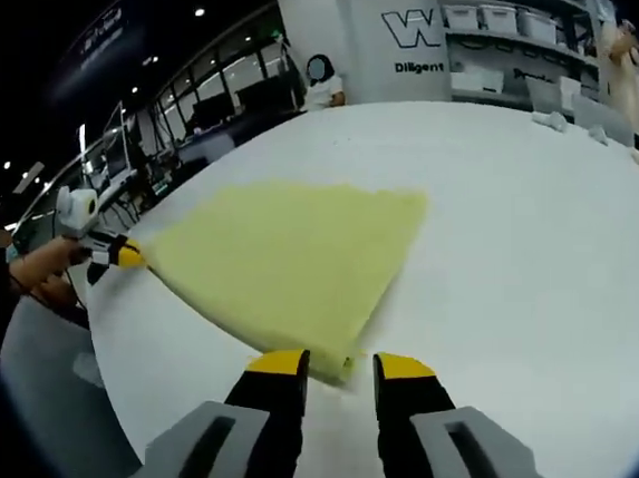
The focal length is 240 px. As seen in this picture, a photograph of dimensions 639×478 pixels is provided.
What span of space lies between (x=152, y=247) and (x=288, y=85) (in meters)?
2.537

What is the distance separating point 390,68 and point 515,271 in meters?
2.653

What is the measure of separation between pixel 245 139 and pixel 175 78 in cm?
416.9

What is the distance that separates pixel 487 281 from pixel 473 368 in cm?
7.2

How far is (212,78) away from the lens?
3445mm

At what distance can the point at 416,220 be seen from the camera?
0.727 feet

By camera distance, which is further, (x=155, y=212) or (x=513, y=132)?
(x=155, y=212)

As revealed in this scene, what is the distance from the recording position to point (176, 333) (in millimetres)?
188

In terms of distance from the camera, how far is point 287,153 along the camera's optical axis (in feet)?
1.747

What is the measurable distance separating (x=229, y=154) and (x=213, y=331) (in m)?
0.737

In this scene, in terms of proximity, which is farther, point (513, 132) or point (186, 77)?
point (186, 77)

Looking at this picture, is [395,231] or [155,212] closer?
[395,231]

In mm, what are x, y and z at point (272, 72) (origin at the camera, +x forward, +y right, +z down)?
(2966, -779, -2594)

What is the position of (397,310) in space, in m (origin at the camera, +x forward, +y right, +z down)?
(0.155, 0.055, 0.051)

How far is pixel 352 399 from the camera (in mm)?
115

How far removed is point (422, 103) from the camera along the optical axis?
753 mm

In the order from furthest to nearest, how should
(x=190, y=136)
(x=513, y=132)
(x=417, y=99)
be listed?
1. (x=190, y=136)
2. (x=417, y=99)
3. (x=513, y=132)

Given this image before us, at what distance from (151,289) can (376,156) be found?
408mm

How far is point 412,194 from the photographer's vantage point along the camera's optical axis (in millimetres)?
261

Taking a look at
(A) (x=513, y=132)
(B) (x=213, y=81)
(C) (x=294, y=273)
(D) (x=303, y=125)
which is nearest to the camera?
(C) (x=294, y=273)

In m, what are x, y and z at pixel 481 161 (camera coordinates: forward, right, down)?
(0.292, 0.251, -0.126)

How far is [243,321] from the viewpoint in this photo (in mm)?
166

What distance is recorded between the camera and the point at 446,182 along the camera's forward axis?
26.5 cm
